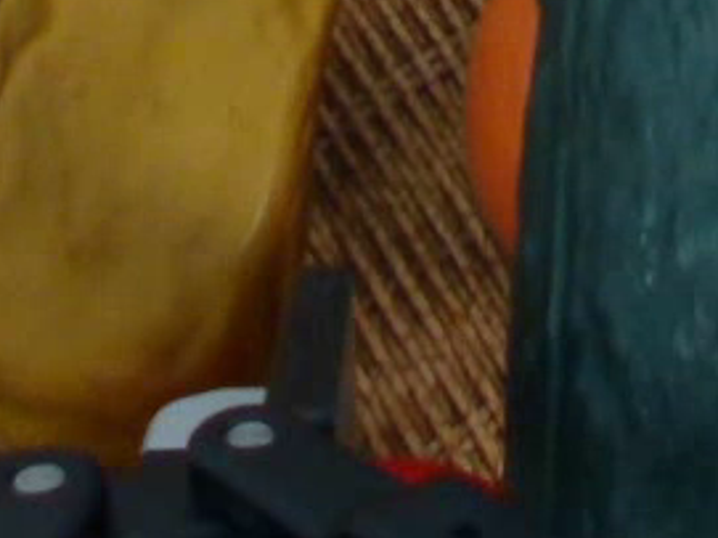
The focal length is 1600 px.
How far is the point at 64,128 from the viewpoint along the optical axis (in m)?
0.239

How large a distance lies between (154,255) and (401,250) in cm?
6.4

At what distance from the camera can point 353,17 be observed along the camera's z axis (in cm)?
29.5

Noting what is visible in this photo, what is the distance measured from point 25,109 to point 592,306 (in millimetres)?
99

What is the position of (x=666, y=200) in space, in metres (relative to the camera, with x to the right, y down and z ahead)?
(0.035, -0.008, 0.182)

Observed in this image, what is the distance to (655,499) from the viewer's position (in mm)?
178

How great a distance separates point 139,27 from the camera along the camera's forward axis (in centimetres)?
24.2

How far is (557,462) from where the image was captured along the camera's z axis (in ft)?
0.600

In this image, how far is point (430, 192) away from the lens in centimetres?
29.0

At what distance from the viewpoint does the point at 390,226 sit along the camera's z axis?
0.290 m

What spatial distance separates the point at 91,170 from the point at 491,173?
0.061m

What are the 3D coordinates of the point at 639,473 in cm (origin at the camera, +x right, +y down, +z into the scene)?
(3.1, 2.3, 17.9)

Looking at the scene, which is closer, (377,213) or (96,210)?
(96,210)

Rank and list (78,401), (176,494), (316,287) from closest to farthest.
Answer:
(176,494), (316,287), (78,401)

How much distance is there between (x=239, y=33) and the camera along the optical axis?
24.4 centimetres

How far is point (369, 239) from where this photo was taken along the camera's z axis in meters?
0.290

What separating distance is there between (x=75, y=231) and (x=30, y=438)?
0.102 ft

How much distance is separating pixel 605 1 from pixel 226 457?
0.266ft

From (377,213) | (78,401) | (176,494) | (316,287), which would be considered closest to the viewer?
(176,494)

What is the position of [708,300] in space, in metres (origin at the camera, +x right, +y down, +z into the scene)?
(0.040, 0.004, 0.181)

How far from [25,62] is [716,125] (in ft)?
0.356

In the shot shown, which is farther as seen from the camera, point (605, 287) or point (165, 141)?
point (165, 141)

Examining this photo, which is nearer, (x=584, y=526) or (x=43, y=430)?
(x=584, y=526)
